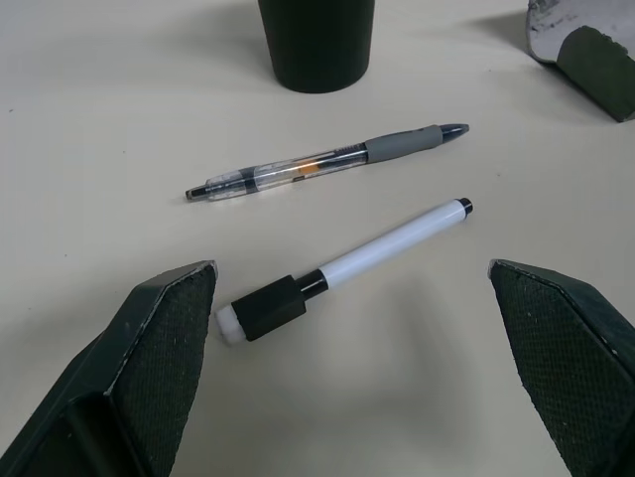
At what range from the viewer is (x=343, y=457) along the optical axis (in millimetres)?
102

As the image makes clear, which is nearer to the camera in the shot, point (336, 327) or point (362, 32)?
point (336, 327)

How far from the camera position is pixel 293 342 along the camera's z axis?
0.444ft

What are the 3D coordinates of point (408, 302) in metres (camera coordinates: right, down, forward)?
(0.033, 0.023, 0.141)

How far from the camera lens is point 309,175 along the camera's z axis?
0.186 m

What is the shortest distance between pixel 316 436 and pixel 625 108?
216 millimetres

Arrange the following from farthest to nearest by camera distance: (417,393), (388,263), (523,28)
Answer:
(523,28) > (388,263) > (417,393)

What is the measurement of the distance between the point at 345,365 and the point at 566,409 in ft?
0.224

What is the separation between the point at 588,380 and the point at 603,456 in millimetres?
12

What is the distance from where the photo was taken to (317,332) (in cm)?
13.7

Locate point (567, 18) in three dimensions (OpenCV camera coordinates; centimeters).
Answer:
(15.7, -14.0, 24.2)

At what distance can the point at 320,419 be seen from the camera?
11.3 centimetres

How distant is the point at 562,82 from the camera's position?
0.222 meters

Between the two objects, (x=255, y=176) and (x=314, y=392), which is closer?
(x=314, y=392)

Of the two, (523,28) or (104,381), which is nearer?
(104,381)

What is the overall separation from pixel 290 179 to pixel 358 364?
94mm

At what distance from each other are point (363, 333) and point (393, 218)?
56 mm

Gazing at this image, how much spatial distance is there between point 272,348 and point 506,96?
0.618ft

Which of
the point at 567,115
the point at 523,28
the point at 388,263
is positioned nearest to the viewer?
the point at 388,263

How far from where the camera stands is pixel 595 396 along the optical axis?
2.49 inches

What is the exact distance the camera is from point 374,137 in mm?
201

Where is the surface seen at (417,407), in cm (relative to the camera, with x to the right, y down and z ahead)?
(2.9, 4.9, 11.3)

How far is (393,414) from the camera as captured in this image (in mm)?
112
